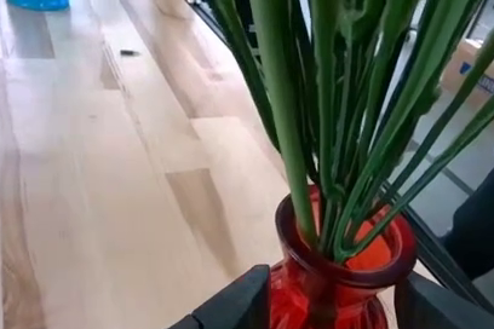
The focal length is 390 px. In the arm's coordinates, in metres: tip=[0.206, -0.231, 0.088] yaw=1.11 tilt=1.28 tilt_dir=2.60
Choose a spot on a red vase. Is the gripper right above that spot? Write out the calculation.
Red vase: pixel (329, 319)
Spot straight below the gripper: (339, 287)
Error right in the image ≈ -0.002 m
Error up in the image ≈ -0.008 m
Image right, in the arm's axes = (cos(yaw), sin(yaw)) = (cos(1.11), sin(1.11)) = (0.445, 0.896)
Image up, in the arm's axes = (-sin(yaw), cos(yaw)) = (-0.896, 0.445)
Move = error right · image right + error up · image up = -0.002 · (0.445, 0.896) + (-0.008) · (-0.896, 0.445) = (0.006, -0.005) m
Goal = tip + move = (0.206, -0.231) + (0.006, -0.005) = (0.212, -0.236) m
Distance to move = √(0.006² + (-0.005)²) = 0.008 m
Lined up (within 0.02 m)? 0.008 < 0.02, so yes
